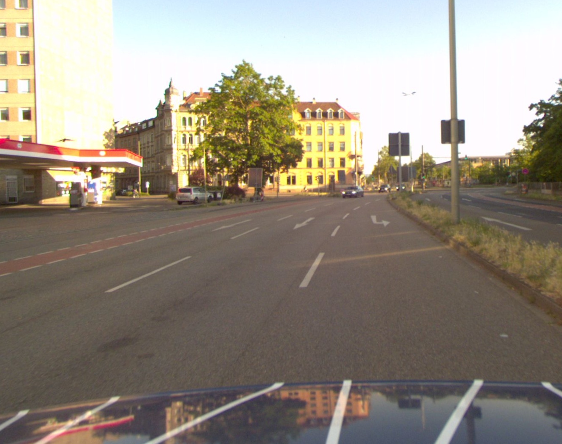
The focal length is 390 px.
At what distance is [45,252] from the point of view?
13.1 metres

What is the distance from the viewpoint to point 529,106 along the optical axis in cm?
3283

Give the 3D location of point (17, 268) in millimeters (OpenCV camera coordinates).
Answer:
(-6001, 1009, 10526)

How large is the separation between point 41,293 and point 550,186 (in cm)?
4575

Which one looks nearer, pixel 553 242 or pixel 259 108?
pixel 553 242

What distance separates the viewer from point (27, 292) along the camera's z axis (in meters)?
7.87

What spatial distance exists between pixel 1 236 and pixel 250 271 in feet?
43.8

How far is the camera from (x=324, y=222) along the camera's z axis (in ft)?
56.2

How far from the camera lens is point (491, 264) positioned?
6393 mm

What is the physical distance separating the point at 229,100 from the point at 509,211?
112 feet

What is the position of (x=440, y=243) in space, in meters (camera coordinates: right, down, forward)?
(4.19, 0.55, 9.53)

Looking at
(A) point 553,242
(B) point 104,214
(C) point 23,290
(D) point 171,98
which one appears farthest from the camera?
(D) point 171,98

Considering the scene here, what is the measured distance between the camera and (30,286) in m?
8.41

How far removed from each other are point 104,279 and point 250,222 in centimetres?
1094

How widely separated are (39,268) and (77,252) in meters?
2.51

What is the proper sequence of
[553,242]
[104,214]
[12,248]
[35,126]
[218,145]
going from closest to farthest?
[553,242], [12,248], [104,214], [35,126], [218,145]

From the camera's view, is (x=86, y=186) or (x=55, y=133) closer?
(x=86, y=186)

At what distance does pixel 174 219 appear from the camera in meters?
24.5

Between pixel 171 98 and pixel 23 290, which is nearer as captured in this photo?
pixel 23 290

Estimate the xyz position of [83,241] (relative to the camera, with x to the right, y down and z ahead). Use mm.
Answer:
(-6769, 586, 15396)

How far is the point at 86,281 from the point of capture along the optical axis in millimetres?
8422

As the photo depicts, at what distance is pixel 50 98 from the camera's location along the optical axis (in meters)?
43.2

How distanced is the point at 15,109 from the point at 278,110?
26438 mm
